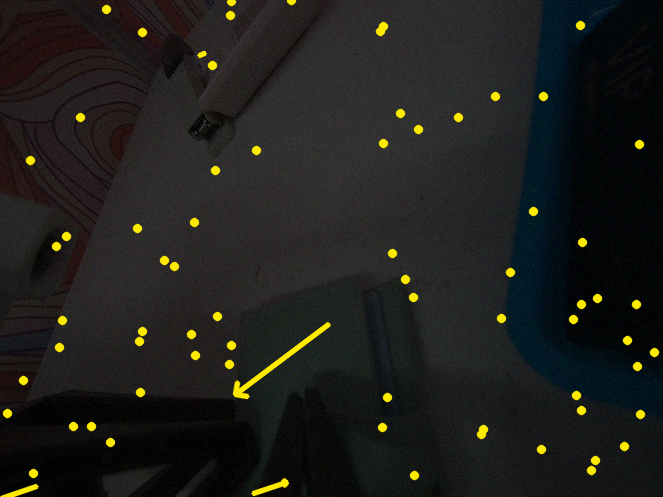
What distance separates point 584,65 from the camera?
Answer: 10 cm
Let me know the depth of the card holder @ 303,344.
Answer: 11 cm
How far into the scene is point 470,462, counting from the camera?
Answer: 8 cm
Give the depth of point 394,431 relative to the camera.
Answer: 9 cm
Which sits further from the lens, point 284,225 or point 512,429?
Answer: Point 284,225
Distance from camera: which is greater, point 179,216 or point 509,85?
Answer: Point 179,216
